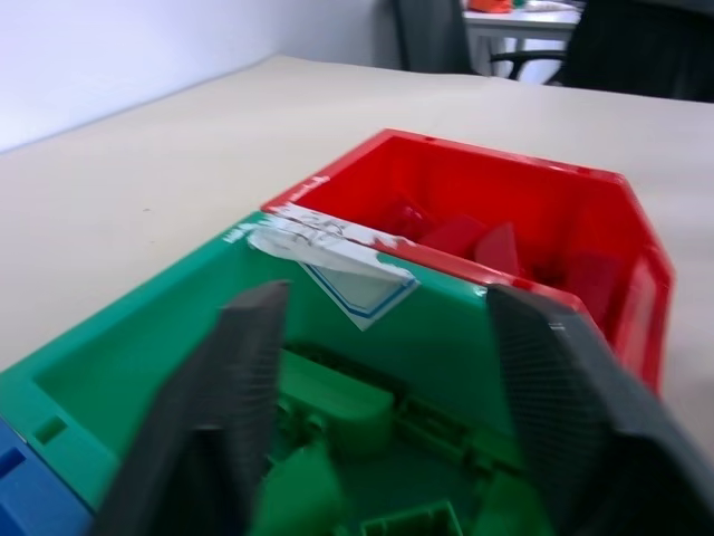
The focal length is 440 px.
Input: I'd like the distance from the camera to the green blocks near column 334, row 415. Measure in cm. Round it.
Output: 17cm
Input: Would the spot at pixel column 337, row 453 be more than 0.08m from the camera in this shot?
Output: Yes
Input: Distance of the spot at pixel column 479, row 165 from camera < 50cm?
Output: Yes
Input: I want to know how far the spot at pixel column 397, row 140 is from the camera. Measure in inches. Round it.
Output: 11in
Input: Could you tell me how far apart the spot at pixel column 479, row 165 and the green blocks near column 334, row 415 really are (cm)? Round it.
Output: 16cm
